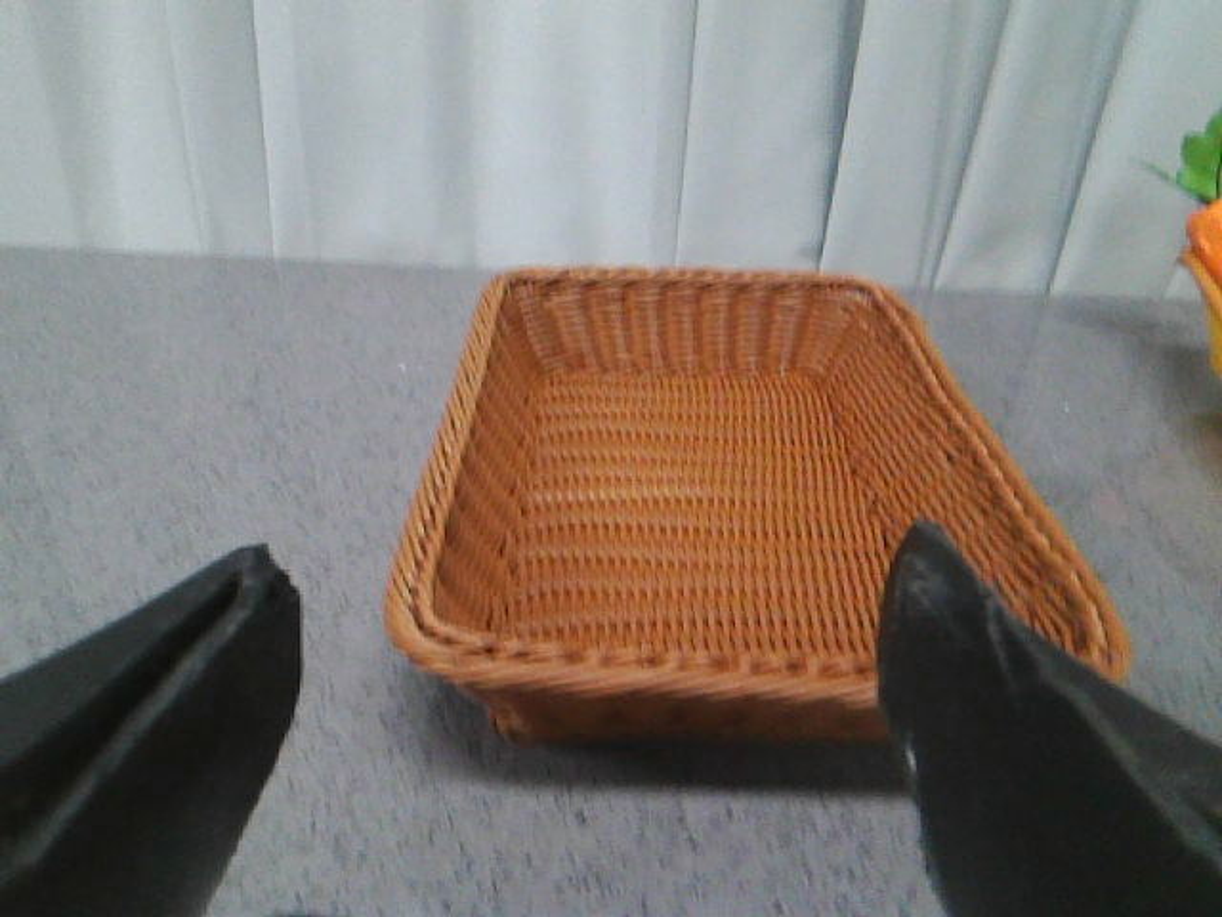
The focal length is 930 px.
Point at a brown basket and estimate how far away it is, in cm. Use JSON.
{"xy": [734, 507], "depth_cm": 45.3}
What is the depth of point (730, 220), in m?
0.723
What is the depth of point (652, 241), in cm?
73.6
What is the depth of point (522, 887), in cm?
29.1
